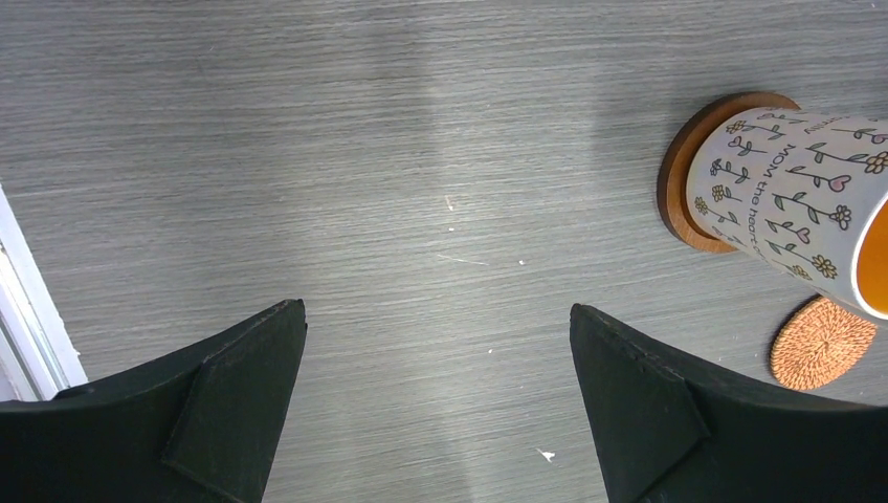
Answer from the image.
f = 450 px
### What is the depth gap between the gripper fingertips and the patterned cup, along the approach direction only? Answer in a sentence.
The approach depth from the fingertips to the patterned cup is about 0.091 meters.

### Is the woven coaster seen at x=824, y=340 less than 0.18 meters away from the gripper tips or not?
no

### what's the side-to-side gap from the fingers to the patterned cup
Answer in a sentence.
The TCP must translate sideways to align with the patterned cup, by 0.174 meters right.

